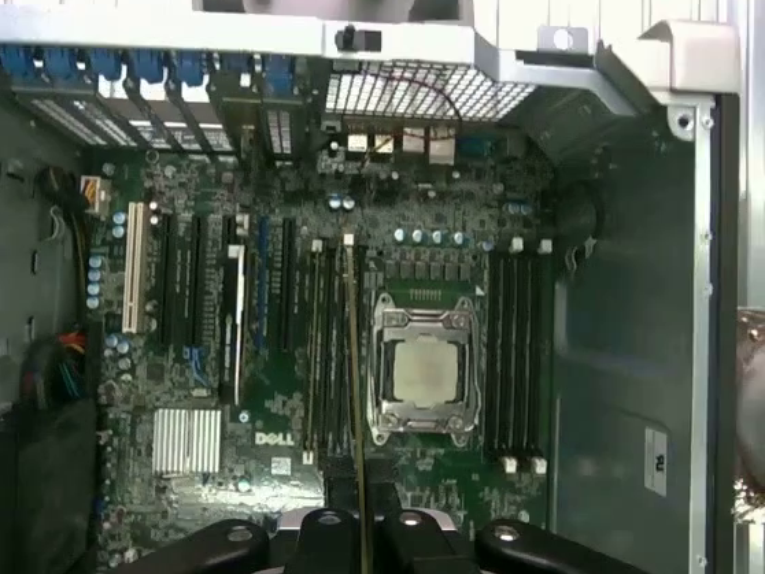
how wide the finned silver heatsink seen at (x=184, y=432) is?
43 millimetres

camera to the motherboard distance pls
373 millimetres

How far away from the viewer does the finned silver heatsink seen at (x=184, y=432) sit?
359 millimetres

